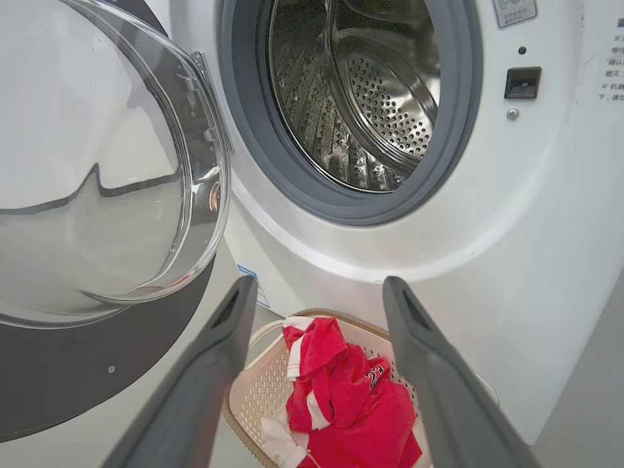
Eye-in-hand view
### Quick one: depth of the spot at pixel (565,339)?
From the lens, the spot at pixel (565,339) is about 30.6 cm away.

### Quick one: depth of the spot at pixel (336,175)?
From the lens, the spot at pixel (336,175) is about 57.8 cm away.

### Quick one: depth of the spot at pixel (591,402)?
From the lens, the spot at pixel (591,402) is about 47.0 cm away.

### Quick one: depth of the spot at pixel (266,340)?
From the lens, the spot at pixel (266,340) is about 52.0 cm away.

### Quick one: depth of the spot at pixel (589,118)?
From the lens, the spot at pixel (589,118) is about 20.9 cm away.

